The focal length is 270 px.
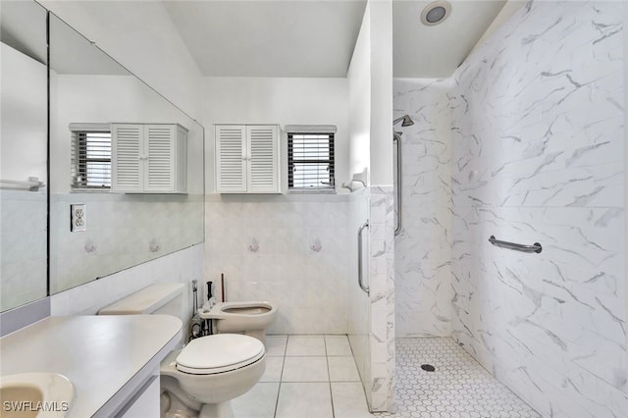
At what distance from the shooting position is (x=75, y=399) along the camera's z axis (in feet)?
1.90

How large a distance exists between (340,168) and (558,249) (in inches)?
68.7

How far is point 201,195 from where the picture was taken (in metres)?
2.61

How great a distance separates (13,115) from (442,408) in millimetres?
2503

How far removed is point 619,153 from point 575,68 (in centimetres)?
53

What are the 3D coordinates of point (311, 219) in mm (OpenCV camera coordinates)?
(-25, 104, 2688)

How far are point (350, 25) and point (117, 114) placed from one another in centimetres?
183

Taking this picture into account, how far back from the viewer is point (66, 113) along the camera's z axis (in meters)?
1.10

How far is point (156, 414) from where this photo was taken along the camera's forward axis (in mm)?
840

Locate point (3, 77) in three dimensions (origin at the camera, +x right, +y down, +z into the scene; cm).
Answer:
(-99, -42, 85)

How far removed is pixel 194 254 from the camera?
243cm

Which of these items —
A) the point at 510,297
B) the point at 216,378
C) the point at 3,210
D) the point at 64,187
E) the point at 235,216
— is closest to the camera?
the point at 3,210

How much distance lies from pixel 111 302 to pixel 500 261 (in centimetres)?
247

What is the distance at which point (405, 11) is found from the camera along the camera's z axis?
2.00m

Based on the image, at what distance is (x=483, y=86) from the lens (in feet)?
7.02

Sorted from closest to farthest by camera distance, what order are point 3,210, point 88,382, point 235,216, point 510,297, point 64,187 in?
point 88,382 < point 3,210 < point 64,187 < point 510,297 < point 235,216

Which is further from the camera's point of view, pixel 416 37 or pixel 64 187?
pixel 416 37

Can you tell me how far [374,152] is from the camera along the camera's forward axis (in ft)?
5.58

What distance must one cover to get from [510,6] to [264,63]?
1.98 meters

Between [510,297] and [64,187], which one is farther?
[510,297]

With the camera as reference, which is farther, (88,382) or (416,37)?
(416,37)

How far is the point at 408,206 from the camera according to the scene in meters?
2.61

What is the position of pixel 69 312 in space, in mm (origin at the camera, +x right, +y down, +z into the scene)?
(-1026, 434, 1116)
